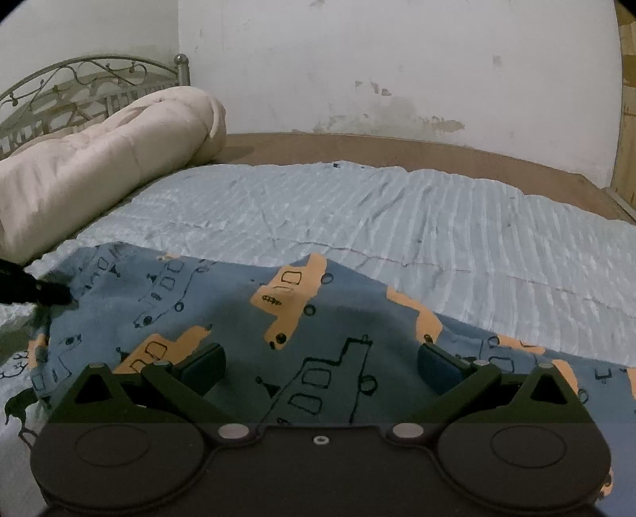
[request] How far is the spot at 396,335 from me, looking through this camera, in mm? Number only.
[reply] 167
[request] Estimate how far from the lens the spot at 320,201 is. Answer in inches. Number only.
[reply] 15.5
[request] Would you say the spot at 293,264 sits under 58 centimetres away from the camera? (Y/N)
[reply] Y
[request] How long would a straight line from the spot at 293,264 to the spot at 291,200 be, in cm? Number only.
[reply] 18.7
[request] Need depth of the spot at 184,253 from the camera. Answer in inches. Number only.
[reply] 11.8
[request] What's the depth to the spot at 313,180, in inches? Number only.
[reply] 18.6
